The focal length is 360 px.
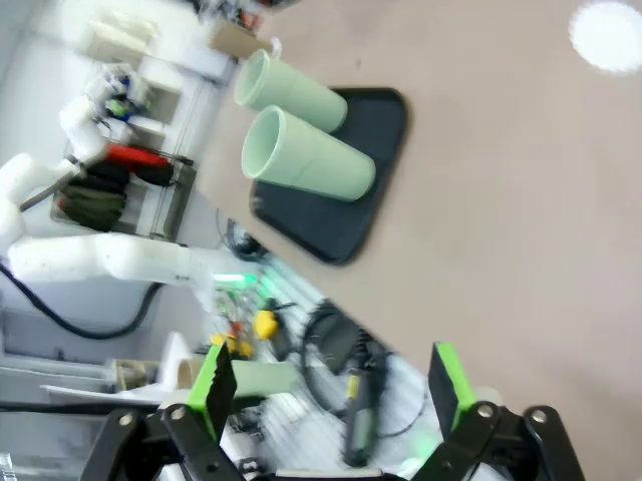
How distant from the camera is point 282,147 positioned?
378 millimetres

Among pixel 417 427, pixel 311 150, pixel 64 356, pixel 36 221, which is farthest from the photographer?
pixel 64 356

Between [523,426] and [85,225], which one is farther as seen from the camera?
[85,225]

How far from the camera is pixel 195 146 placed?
4.070 m

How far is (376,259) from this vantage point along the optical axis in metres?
0.458

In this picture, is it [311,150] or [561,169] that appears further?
[311,150]

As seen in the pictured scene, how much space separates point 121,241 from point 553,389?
2.817ft

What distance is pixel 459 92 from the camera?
390 mm

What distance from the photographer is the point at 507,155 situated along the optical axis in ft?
1.105

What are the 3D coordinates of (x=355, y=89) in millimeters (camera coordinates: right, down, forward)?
(50, -242, 517)

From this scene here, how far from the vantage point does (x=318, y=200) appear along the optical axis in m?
0.567

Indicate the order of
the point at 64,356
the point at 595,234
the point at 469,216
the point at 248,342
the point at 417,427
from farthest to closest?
the point at 64,356
the point at 248,342
the point at 417,427
the point at 469,216
the point at 595,234

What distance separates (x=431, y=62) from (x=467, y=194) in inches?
7.87

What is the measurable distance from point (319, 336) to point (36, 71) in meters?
4.200

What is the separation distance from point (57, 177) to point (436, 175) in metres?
0.969

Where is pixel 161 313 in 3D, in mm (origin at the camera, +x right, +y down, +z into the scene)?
(-1997, 803, 4123)

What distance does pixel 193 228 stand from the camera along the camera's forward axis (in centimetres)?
375.1

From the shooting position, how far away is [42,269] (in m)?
0.655

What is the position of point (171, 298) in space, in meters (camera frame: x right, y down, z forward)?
(-1.760, 0.580, 3.927)

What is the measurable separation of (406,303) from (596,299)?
21.3cm

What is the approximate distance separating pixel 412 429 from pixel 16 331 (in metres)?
5.508

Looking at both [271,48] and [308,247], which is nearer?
[308,247]

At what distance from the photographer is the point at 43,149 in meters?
3.050
